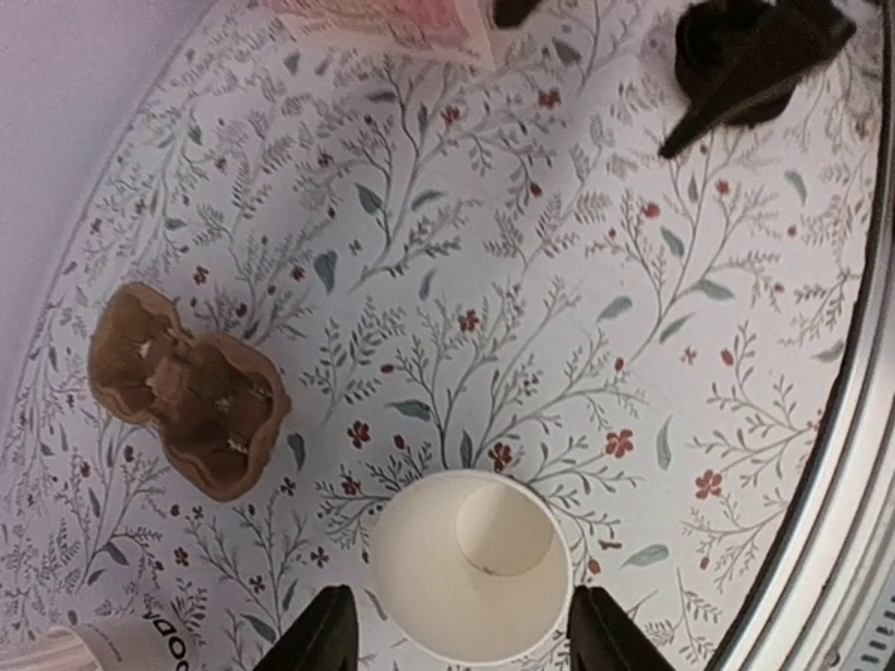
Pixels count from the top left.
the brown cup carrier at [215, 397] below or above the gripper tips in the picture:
above
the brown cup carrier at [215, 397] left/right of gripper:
left
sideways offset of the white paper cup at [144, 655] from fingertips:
23.5 cm to the left
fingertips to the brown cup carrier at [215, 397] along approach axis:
24.0 cm
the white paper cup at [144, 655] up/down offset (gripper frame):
23.6 cm down
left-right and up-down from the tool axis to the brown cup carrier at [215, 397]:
18.6 cm to the left / 9.5 cm down
